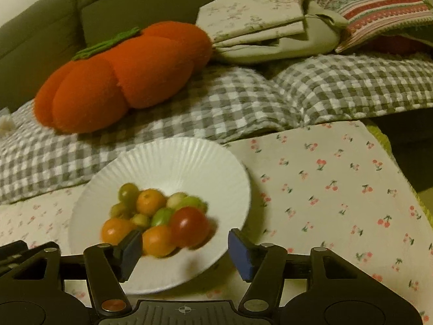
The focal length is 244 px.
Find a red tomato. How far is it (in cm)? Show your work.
Location: (189, 226)
Edge pixels: (183, 207), (196, 247)
Apparent size = √((196 − 183)² + (247 − 207)²) = 42 px
True size ≈ 3.9 cm
Depth = focal length × true size / apparent size = 244 × 3.9 / 42 = 22.7 cm
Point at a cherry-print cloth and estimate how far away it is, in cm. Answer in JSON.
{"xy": [341, 186], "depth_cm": 23.8}
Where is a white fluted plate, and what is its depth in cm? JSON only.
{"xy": [185, 159], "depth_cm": 31.1}
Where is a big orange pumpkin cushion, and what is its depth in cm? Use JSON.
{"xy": [127, 75], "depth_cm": 32.2}
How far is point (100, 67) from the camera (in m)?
0.329
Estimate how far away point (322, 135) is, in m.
0.287
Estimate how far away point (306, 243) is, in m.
0.212
